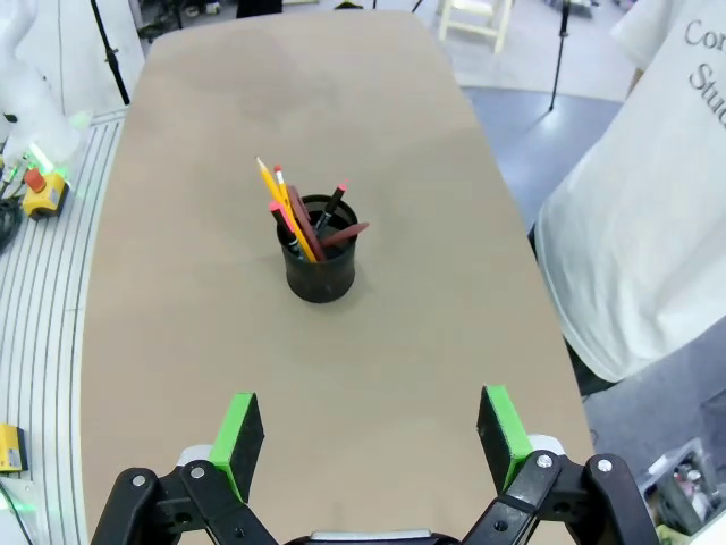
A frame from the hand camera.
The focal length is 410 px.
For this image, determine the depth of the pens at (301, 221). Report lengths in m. 0.416 m
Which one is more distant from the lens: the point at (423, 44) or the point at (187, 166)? the point at (423, 44)
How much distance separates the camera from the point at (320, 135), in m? 0.599 m
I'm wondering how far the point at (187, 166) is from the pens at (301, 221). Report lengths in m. 0.270 m
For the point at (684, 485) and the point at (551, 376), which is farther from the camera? the point at (684, 485)
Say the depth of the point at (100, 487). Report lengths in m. 0.359 m
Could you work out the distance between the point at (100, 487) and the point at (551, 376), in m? 0.545 m
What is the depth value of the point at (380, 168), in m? 0.575 m
